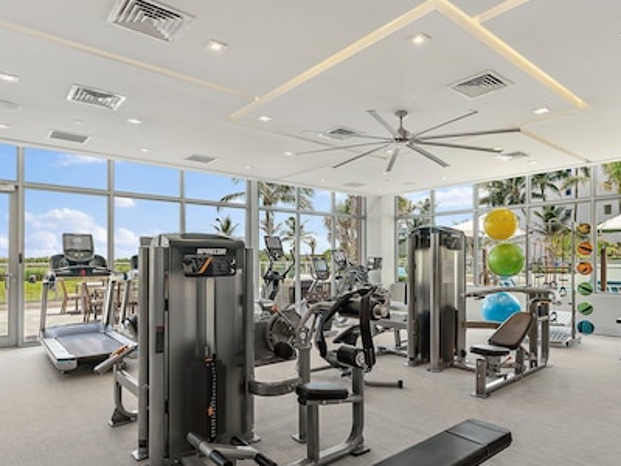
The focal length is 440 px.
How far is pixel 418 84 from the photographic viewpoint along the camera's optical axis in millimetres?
4407

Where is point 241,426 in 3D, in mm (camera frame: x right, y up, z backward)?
(-507, -1451, -3229)

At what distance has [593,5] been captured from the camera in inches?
119

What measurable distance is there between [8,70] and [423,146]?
5.23m

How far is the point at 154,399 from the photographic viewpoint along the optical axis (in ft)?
9.50

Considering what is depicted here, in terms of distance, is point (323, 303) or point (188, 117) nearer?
point (323, 303)

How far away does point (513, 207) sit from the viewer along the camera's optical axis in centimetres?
957

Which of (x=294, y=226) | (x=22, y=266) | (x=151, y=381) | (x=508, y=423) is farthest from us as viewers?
(x=294, y=226)

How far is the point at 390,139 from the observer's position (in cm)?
568

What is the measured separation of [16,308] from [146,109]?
4115mm

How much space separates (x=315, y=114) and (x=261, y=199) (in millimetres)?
4682

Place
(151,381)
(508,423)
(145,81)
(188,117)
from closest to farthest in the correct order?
(151,381) → (508,423) → (145,81) → (188,117)

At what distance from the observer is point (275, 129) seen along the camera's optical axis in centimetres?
609

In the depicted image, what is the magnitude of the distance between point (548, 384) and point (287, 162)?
17.7ft

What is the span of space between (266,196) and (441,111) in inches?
216

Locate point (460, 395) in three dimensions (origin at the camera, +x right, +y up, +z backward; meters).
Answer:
(1.58, -1.70, -4.40)

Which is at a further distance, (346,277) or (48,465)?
(346,277)

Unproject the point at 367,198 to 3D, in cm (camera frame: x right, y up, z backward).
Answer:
(161, 95, -1214)

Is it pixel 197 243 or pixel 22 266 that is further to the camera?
pixel 22 266

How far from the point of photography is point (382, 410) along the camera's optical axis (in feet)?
13.1

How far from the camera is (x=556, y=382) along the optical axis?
4.78m

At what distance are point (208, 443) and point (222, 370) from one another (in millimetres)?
517

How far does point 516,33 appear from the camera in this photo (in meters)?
3.42
